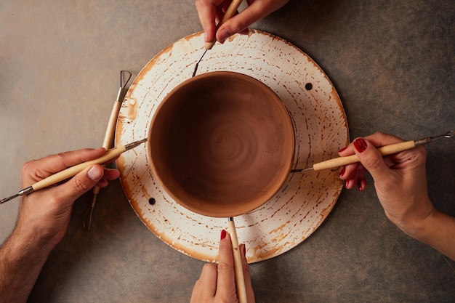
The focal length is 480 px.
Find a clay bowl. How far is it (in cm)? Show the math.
Location: (222, 143)
Edges: (150, 160), (291, 127)
Apparent size = √((291 - 150)² + (160 - 127)²) = 145 px
Physical size ≈ 18.4 cm
Distance from the camera = focal length · physical size / apparent size = 480 · 18.4 / 145 = 60.9 cm
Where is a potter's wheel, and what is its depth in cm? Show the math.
Location: (309, 146)
Edges: (144, 222), (325, 76)
Apparent size = √((325 - 144)² + (222 - 76)²) = 233 px
Physical size ≈ 30.2 cm
Distance from the camera = focal length · physical size / apparent size = 480 · 30.2 / 233 = 62.2 cm
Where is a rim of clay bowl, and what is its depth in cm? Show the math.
Location: (167, 163)
Edges: (147, 148), (294, 151)
Apparent size = √((294 - 147)² + (151 - 148)²) = 147 px
Physical size ≈ 17.7 cm
Distance from the camera = focal length · physical size / apparent size = 480 · 17.7 / 147 = 57.8 cm
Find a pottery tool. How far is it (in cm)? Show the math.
Location: (108, 140)
Edges: (86, 229), (126, 70)
Apparent size = √((126 - 86)² + (229 - 70)²) = 164 px
Physical size ≈ 21.4 cm
Distance from the camera = focal length · physical size / apparent size = 480 · 21.4 / 164 = 62.6 cm
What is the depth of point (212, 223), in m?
0.62
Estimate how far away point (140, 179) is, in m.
0.63
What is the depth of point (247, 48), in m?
0.62
